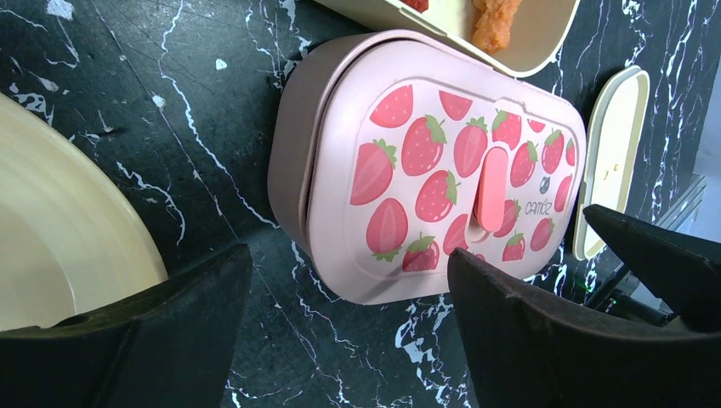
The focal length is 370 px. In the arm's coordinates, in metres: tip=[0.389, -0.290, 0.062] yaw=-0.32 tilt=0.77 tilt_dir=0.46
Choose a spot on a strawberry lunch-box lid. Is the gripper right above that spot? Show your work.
Strawberry lunch-box lid: pixel (428, 152)
Where the gripper would land: (347, 251)
Gap right in the image ≈ 0.031 m
Gap up in the image ≈ 0.039 m
Image right, in the arm's axes = (cos(yaw), sin(yaw)) = (cos(-0.32), sin(-0.32)) = (0.949, -0.315)
Image up, in the arm's axes = (-sin(yaw), cos(yaw)) = (0.315, 0.949)
Move = gap right · image right + gap up · image up = 0.031 · (0.949, -0.315) + 0.039 · (0.315, 0.949) = (0.042, 0.027) m
New position = tip + move = (0.389, -0.290) + (0.042, 0.027) = (0.431, -0.263) m
Length of the move = √(0.042² + 0.027²) = 0.050 m
Lined up (within 0.02 m)? 0.050 ≥ 0.02, so no
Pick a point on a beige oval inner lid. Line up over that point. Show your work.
Beige oval inner lid: pixel (81, 261)
Where the gripper would land: (347, 251)
Gap right in the image ≈ -0.089 m
Gap up in the image ≈ 0.006 m (measured in the arm's xy plane; from this camera angle, the point appears below the landing spot)
Image right, in the arm's axes = (cos(yaw), sin(yaw)) = (cos(-0.32), sin(-0.32)) = (0.949, -0.315)
Image up, in the arm's axes = (-sin(yaw), cos(yaw)) = (0.315, 0.949)
Move = gap right · image right + gap up · image up = -0.089 · (0.949, -0.315) + 0.006 · (0.315, 0.949) = (-0.083, 0.034) m
New position = tip + move = (0.389, -0.290) + (-0.083, 0.034) = (0.306, -0.256) m
Length of the move = √((-0.083)² + 0.034²) = 0.090 m
Lined up before the move (within 0.02 m)? 0.090 ≥ 0.02, so no
